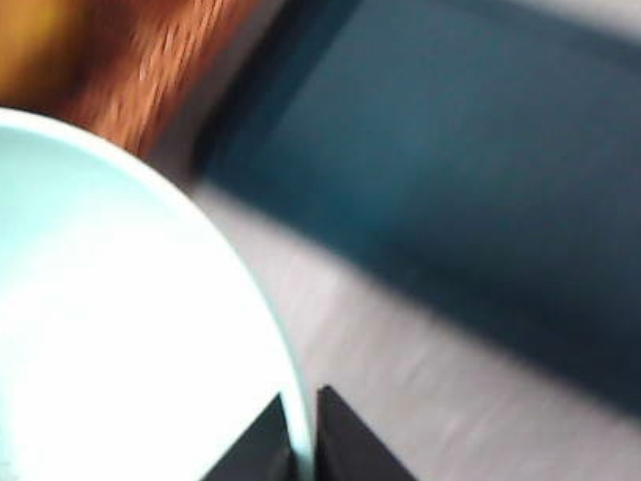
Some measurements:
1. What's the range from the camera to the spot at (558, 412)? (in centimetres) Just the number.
28.4
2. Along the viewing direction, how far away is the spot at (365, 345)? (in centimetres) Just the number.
30.7
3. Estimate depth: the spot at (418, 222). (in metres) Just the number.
0.317
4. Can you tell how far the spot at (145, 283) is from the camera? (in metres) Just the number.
0.150
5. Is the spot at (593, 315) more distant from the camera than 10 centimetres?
Yes
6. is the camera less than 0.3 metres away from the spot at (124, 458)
Yes
